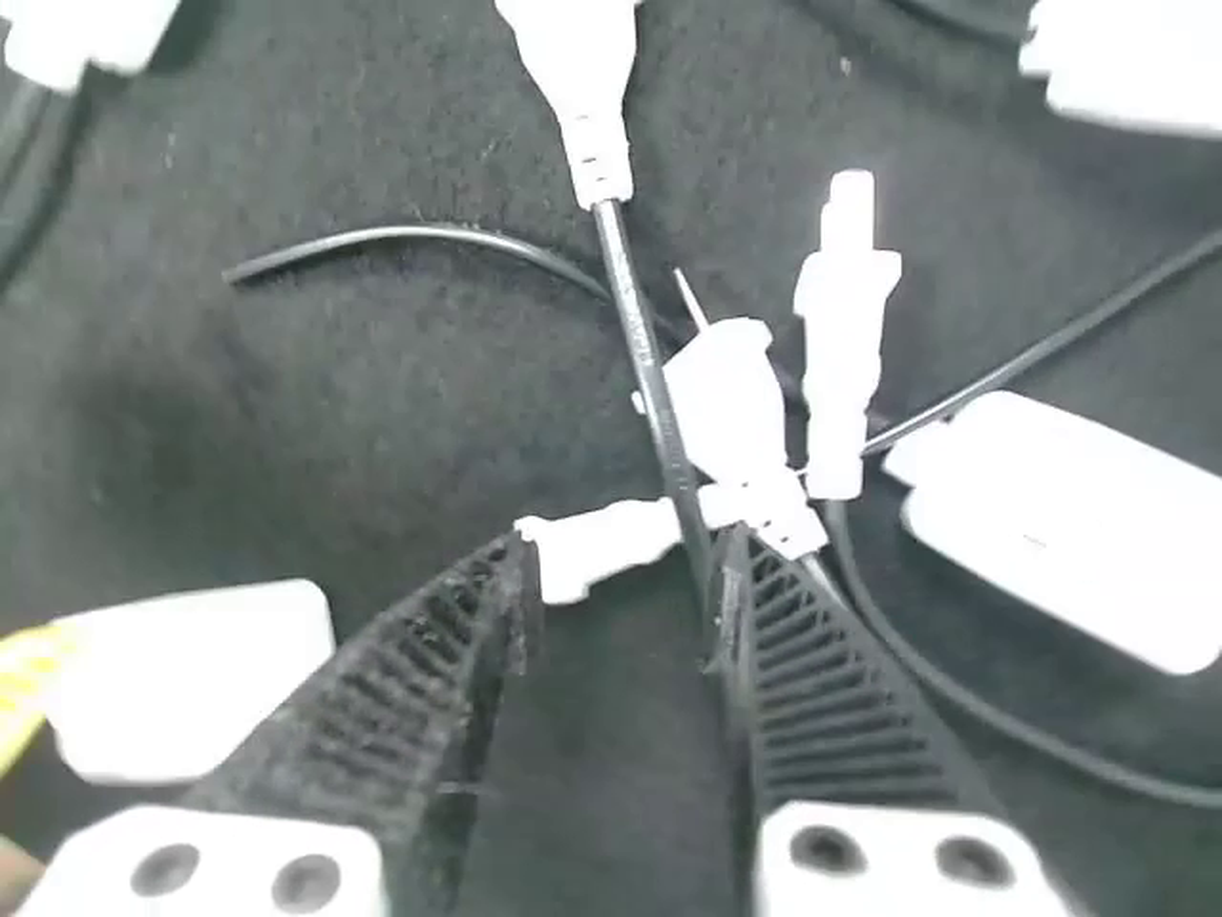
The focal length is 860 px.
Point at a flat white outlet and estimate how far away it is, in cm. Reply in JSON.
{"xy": [1070, 518], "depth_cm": 13.6}
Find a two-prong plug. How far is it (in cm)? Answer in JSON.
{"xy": [736, 402], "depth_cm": 14.9}
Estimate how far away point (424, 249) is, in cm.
16.0
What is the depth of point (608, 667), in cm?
16.8
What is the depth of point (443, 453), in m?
0.165
